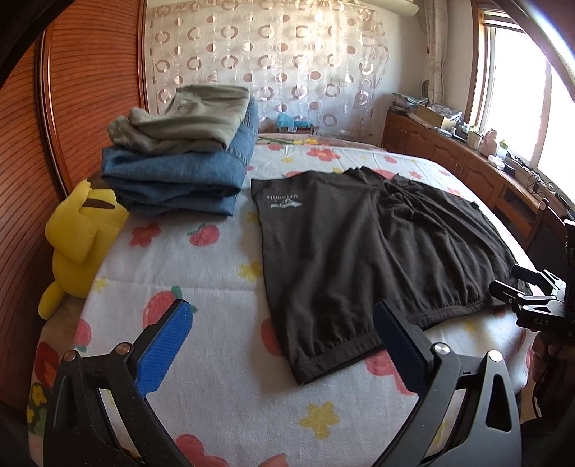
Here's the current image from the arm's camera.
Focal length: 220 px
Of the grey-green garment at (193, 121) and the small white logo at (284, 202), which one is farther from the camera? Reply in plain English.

The small white logo is further away.

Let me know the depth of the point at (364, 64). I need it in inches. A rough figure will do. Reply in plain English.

Close to 60 inches.

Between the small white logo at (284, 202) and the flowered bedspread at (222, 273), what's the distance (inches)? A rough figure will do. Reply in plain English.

They're about 5 inches apart.

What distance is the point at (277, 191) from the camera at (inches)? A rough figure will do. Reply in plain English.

12 inches, roughly.

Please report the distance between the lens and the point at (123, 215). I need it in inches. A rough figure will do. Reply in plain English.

18 inches from the camera.

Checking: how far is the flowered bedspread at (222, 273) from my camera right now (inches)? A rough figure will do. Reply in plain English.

Its depth is about 8 inches.

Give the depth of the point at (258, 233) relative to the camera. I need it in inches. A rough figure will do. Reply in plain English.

The depth is 9 inches.

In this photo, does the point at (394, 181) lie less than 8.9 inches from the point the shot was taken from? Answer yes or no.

No

